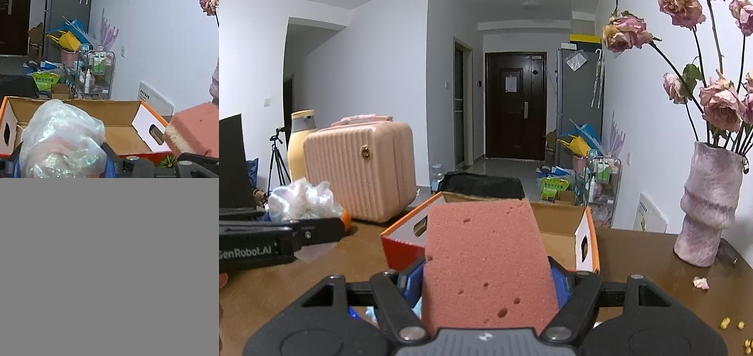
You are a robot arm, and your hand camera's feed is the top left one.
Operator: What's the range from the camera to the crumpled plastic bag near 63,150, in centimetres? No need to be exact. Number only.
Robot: 11
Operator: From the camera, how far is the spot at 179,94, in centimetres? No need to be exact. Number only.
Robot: 123
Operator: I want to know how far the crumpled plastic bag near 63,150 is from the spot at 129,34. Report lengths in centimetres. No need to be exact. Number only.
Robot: 182
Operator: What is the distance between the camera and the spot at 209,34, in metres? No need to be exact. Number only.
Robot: 1.02
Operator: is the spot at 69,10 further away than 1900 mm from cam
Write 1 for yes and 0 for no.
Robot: 1
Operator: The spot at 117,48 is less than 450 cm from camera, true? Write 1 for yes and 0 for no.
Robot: 1
